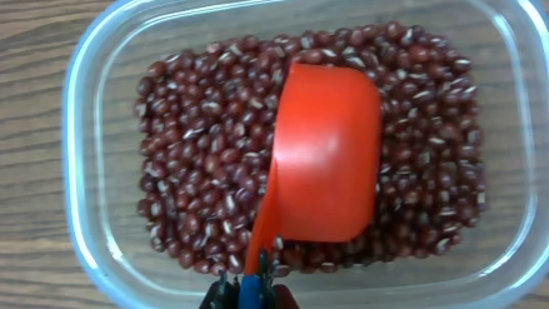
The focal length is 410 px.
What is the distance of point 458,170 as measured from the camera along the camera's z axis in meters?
0.153

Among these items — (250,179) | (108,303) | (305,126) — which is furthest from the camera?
(108,303)

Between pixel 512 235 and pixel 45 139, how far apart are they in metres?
0.238

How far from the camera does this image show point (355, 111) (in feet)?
0.382

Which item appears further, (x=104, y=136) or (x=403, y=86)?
(x=104, y=136)

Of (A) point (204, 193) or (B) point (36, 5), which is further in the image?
(B) point (36, 5)

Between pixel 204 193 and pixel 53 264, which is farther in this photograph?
pixel 53 264

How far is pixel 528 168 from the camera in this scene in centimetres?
18.8

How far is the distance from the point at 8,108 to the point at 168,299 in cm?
16.0

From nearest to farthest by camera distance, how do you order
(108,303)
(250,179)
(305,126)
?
(305,126) → (250,179) → (108,303)

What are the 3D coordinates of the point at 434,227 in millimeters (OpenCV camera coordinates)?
(59, 27, 152)

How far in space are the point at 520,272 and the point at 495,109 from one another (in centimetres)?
9.5

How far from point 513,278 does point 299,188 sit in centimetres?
6.8

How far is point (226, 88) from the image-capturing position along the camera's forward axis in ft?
0.530

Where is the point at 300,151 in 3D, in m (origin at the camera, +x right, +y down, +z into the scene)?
(0.007, -0.001, 0.112)

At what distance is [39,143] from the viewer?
0.216 m

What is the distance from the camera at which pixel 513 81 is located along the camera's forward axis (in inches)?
7.47

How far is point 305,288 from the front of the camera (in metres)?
0.189

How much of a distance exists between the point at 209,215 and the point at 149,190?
0.027 metres

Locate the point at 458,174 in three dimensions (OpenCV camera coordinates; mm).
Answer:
(68, 7, 153)

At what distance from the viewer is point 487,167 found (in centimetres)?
18.9

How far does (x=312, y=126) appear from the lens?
0.370 feet

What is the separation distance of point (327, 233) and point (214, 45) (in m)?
0.089
